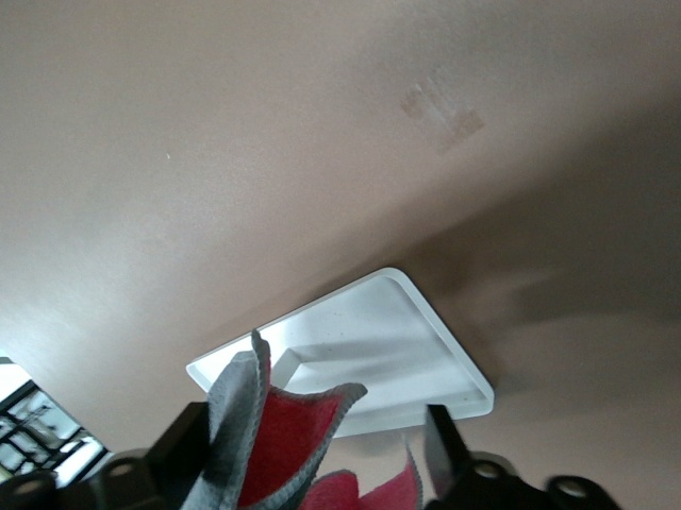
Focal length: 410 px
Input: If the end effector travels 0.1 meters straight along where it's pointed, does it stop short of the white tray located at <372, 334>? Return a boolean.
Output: false
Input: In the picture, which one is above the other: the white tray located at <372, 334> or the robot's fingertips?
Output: the white tray located at <372, 334>
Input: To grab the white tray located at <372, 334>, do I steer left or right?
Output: right
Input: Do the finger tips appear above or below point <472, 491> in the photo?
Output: above
